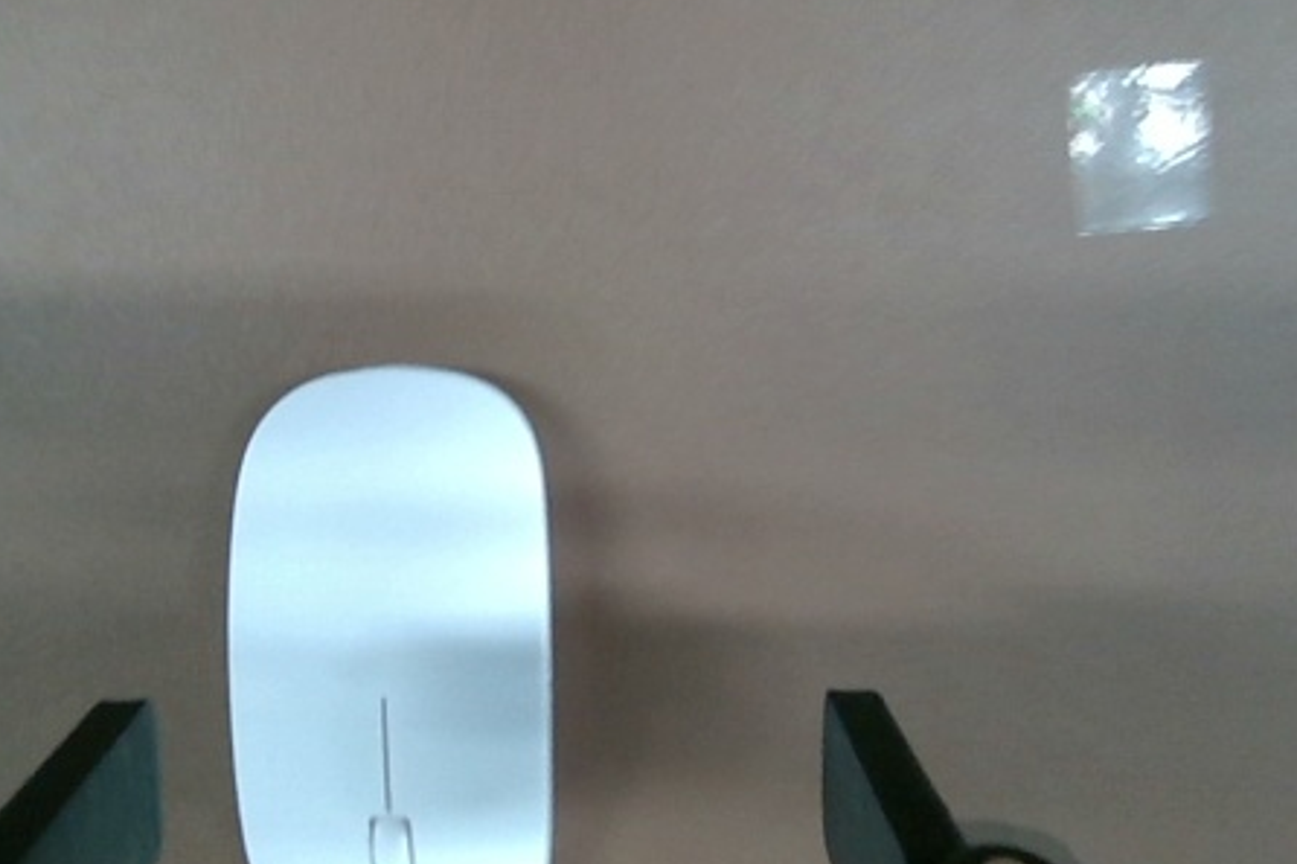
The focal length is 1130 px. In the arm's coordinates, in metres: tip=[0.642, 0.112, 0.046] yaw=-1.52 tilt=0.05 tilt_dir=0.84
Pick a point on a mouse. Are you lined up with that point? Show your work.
Mouse: pixel (388, 539)
Going straight down, the gripper lands at: (518, 627)
Gap right in the picture ~ -0.024 m
Gap up in the picture ~ 0.015 m
Picture right, in the arm's axes = (cos(yaw), sin(yaw)) = (cos(-1.52), sin(-1.52)) = (0.051, -0.999)
Picture up, in the arm's axes = (-sin(yaw), cos(yaw)) = (0.999, 0.051)
Move = gap right * picture right + gap up * picture up = -0.024 * (0.051, -0.999) + 0.015 * (0.999, 0.051) = (0.014, 0.025) m
Target = tip + move = (0.642, 0.112) + (0.014, 0.025) = (0.656, 0.137) m
Distance to move = sqrt(0.014**2 + 0.025**2) = 0.029 m
Lined up (within 0.02 m)? 0.029 >= 0.02, so no
